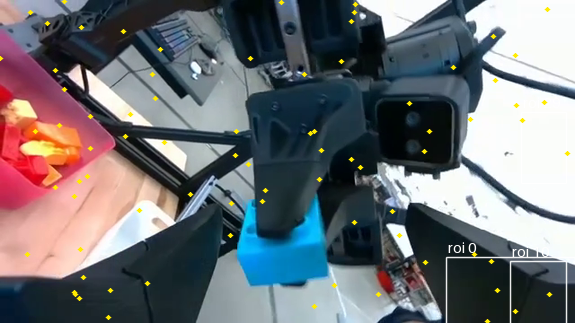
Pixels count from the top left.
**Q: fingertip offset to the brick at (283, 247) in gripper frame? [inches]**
left by 0.5 / down by 0.3 / back by 0.4

